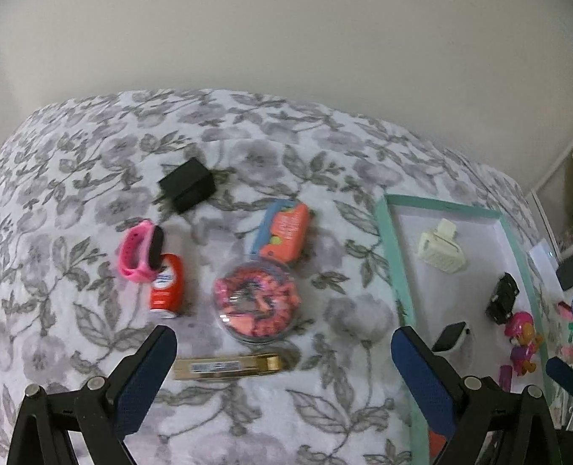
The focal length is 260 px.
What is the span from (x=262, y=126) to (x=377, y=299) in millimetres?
288

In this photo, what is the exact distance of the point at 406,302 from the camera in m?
0.210

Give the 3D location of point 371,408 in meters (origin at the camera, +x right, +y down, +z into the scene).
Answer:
(0.075, 0.149, 0.176)

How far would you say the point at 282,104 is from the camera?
1.339 feet

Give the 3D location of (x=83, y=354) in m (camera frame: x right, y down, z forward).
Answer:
(-0.188, 0.107, 0.165)

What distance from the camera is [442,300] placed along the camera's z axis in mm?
240

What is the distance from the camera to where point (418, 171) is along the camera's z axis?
358 mm

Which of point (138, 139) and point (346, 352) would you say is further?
point (138, 139)

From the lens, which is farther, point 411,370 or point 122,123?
point 122,123

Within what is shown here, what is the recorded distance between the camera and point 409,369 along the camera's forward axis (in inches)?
3.31

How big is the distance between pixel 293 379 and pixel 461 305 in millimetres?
205

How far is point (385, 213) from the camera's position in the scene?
10.29 inches

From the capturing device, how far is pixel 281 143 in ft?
1.072

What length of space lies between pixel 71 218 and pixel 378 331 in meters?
0.373

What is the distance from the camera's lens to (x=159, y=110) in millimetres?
379

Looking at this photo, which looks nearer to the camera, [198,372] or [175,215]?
[198,372]

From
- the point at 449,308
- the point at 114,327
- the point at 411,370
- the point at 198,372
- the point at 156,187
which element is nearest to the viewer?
the point at 411,370

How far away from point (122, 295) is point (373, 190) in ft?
1.014

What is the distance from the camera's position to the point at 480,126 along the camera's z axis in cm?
38.5

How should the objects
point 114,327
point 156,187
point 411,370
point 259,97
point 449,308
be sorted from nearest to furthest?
1. point 411,370
2. point 114,327
3. point 449,308
4. point 156,187
5. point 259,97

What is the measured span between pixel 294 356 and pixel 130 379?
157mm

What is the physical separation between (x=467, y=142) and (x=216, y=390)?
1.918 ft

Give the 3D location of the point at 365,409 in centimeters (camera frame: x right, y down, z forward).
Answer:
(6.9, 14.8, 17.6)
